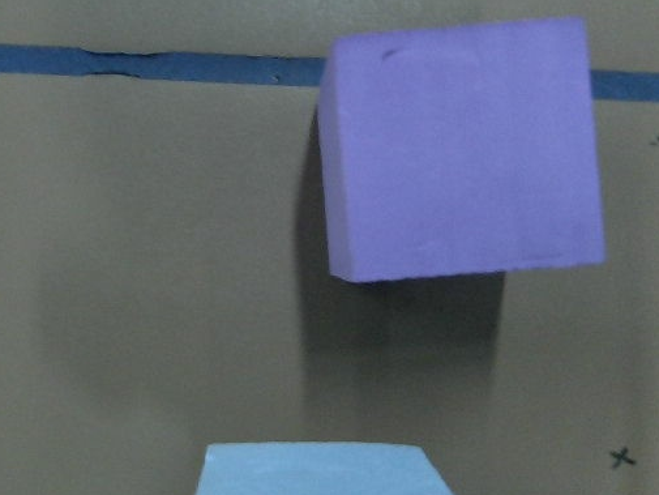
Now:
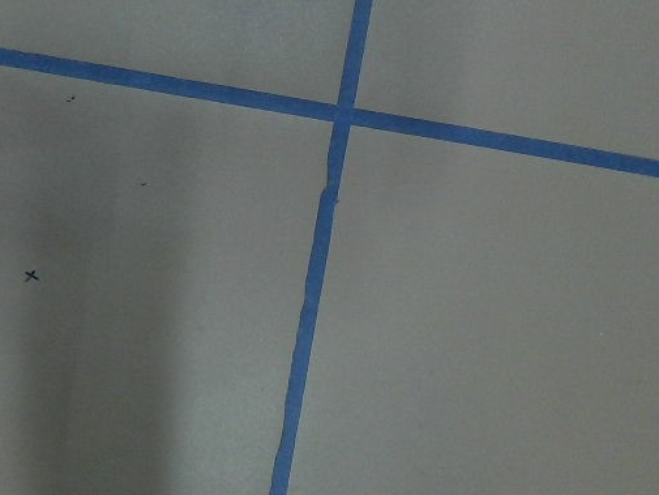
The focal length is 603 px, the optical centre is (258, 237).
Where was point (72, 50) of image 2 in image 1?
[648, 56]
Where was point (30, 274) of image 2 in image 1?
[620, 456]
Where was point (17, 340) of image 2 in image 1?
out of view
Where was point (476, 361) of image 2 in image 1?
out of view
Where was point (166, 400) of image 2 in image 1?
out of view
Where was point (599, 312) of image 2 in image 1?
out of view
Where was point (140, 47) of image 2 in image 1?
out of view
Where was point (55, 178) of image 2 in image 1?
[645, 281]
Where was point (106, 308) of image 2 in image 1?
out of view
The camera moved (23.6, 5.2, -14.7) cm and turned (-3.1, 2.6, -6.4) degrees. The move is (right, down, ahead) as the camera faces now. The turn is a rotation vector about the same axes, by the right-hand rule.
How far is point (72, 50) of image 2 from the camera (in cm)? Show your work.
Match in image 1: (648, 56)
Lens distortion: small
Corrected for the turn = (648, 56) rotated by (3.1, -2.6, 6.4) degrees = (635, 69)
Disparity in x = 635 - 72 = 563 px
Pixels from centre = 635 - 258 = 377 px
Depth = (focal length × move right - pixels from centre × move ahead) / disparity = (603 × 23.6 - 377 × (-14.7)) / 563 = (14230.8 - (-5541.9)) / 563 = 19772.7 / 563 = 35.1 cm
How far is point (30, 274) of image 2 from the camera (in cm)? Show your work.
Match in image 1: (620, 456)
Lens distortion: small
Corrected for the turn = (620, 456) rotated by (3.1, -2.6, 6.4) degrees = (554, 450)
Disparity in x = 554 - 30 = 524 px
Pixels from centre = 554 - 258 = 296 px
Depth = (focal length × move right - pixels from centre × move ahead) / disparity = (603 × 23.6 - 296 × (-14.7)) / 524 = (14230.8 - (-4351.2)) / 524 = 18582 / 524 = 35.5 cm
